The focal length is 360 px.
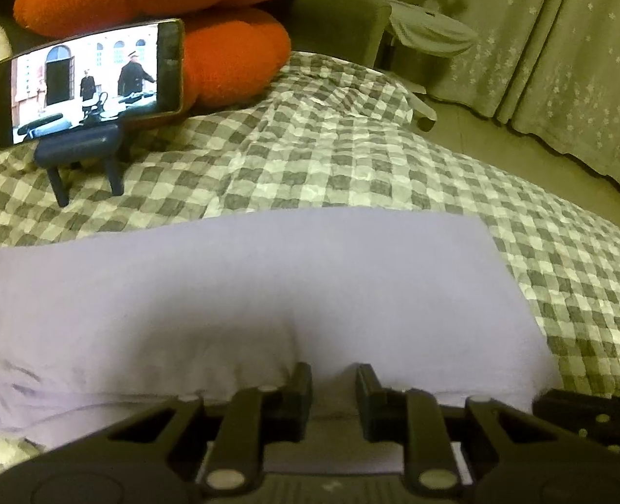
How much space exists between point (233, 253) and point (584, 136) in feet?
6.67

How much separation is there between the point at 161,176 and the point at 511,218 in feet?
1.02

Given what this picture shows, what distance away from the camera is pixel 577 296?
25.0 centimetres

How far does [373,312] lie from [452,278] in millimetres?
64

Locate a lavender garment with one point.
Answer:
(257, 295)

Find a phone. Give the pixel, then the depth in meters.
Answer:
(91,81), 0.217 meters

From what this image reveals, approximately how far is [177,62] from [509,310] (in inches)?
11.45

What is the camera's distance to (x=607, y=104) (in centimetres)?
129.0

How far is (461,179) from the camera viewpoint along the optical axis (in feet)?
1.10

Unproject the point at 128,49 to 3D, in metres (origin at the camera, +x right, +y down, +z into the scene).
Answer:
(-0.136, -0.154, 0.217)

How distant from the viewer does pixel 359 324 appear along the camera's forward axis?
0.18 metres

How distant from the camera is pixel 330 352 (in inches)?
6.78

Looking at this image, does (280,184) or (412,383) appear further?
(280,184)

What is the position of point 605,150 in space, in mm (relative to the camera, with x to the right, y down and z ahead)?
(1577, -605, 1440)

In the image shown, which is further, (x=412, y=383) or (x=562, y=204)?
(x=562, y=204)

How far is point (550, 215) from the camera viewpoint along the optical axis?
33.1 cm

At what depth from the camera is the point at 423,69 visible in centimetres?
157.9

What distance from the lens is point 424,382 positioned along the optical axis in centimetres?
17.0

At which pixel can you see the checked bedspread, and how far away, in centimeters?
(578, 265), 27.9 centimeters
